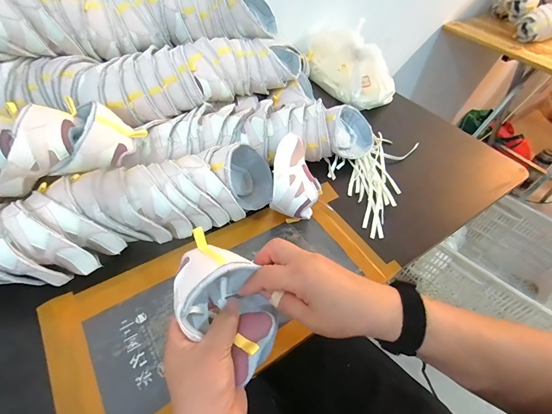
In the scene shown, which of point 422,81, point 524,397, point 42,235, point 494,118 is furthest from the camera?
point 494,118

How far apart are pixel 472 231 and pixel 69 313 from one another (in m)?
1.535

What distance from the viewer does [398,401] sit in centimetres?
47.0

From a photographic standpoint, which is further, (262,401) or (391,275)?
(262,401)

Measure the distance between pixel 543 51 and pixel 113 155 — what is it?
4.506 feet

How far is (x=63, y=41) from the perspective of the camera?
45.9cm

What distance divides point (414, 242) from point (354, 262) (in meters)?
0.114

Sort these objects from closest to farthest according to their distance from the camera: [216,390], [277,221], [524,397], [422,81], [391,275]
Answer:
[216,390], [524,397], [391,275], [277,221], [422,81]

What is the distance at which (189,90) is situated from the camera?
19.60 inches

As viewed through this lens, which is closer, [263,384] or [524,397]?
[524,397]

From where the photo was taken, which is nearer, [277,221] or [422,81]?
[277,221]

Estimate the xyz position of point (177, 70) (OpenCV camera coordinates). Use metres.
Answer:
(-0.156, -0.218, 0.484)

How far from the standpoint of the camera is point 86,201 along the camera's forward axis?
38.4 centimetres

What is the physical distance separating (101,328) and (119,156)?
0.222m

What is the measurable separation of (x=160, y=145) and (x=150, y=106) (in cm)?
6.7

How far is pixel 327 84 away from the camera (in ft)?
2.605

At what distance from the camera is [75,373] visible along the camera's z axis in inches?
13.47

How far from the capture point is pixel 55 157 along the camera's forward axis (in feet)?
1.219

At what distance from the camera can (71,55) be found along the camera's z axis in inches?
18.29

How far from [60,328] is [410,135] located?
743mm

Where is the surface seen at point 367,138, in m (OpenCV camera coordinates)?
(0.189, -0.141, 0.624)

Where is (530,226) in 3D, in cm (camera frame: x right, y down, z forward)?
(103.1, 7.8, 123.1)

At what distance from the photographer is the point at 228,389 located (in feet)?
0.864
